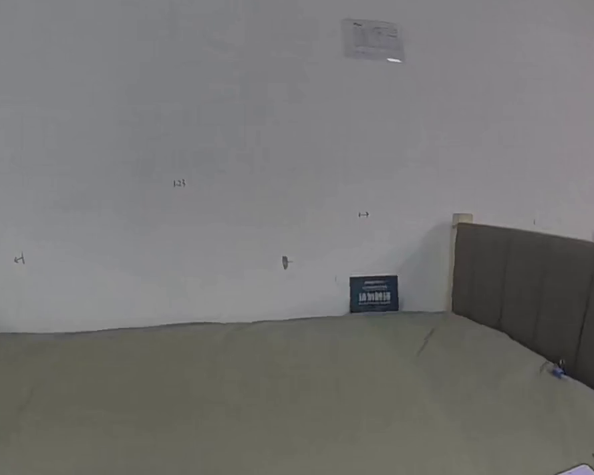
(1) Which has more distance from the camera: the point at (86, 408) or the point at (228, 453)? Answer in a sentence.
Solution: Comparing how far the point at (228, 453) and the point at (86, 408) are from the camera, the farther is the point at (86, 408).
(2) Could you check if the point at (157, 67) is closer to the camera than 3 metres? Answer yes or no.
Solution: Yes.
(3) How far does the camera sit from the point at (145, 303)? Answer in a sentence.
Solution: The photo places the point at (145, 303) at a depth of 1.212 metres.
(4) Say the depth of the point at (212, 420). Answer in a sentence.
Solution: The camera sees the point at (212, 420) at a depth of 0.586 metres.
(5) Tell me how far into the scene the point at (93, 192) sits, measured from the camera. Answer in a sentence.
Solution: The point at (93, 192) lies at roughly 1.170 metres from the camera.
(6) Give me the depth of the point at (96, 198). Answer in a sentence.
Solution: The point at (96, 198) is at a depth of 1.172 metres.
